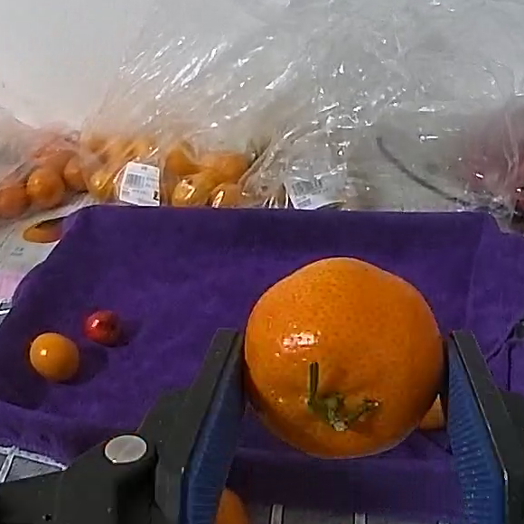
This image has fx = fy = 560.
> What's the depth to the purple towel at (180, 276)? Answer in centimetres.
40.5 centimetres
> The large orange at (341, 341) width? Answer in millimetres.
39 millimetres
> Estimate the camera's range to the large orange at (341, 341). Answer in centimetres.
10.0 centimetres
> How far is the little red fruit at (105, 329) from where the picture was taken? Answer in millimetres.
339 millimetres
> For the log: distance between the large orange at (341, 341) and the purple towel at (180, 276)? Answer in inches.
13.0 inches
